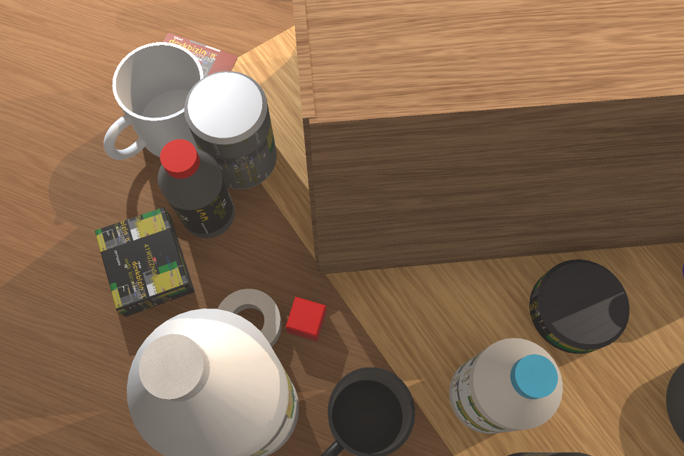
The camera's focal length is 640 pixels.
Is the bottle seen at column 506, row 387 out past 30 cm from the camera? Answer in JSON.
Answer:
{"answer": true}
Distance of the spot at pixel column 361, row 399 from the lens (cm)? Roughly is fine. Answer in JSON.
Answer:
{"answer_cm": 59}
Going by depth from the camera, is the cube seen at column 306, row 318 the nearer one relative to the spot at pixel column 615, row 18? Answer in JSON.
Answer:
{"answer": false}
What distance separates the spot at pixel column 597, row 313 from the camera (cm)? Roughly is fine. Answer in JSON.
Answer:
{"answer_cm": 59}
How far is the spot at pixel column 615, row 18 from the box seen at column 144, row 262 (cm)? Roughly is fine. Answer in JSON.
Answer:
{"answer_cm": 45}
